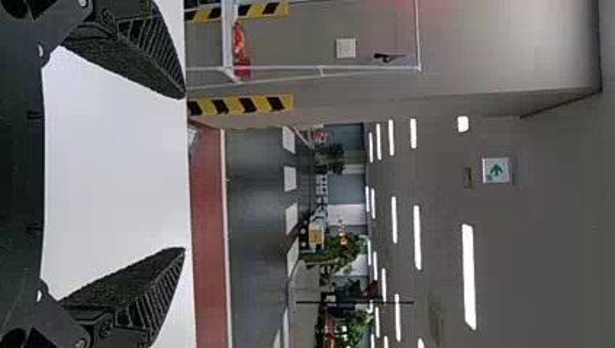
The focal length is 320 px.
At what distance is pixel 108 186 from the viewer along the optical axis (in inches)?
14.04

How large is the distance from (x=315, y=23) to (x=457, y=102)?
1095 mm

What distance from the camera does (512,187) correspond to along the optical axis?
9.427 feet

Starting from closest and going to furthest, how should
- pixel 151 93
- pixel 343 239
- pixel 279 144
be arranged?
pixel 151 93
pixel 279 144
pixel 343 239

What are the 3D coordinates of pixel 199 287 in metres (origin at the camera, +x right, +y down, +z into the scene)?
(-0.832, 0.886, 2.405)

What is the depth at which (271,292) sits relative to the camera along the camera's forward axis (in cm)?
495.5

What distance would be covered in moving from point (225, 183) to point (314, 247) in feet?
20.040

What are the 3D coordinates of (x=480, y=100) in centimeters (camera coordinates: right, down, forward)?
(117.6, -48.9, 211.9)

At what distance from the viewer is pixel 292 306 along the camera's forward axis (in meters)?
6.441

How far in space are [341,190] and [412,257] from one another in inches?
183.06

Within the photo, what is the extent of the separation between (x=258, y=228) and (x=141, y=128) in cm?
399.4

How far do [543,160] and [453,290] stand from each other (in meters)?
2.728

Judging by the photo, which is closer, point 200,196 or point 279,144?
point 200,196

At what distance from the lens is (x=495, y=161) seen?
9.238ft

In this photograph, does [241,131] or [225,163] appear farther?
[241,131]

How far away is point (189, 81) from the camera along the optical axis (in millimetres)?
2093

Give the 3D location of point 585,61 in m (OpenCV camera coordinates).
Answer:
(1.681, -0.674, 1.885)

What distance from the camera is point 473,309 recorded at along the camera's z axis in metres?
3.774

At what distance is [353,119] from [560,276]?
1.944 meters

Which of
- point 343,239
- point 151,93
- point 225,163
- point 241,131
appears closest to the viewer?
point 151,93

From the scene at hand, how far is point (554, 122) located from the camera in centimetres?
228.9

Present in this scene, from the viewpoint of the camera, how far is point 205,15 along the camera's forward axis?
2102 mm

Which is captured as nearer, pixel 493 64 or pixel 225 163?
pixel 493 64
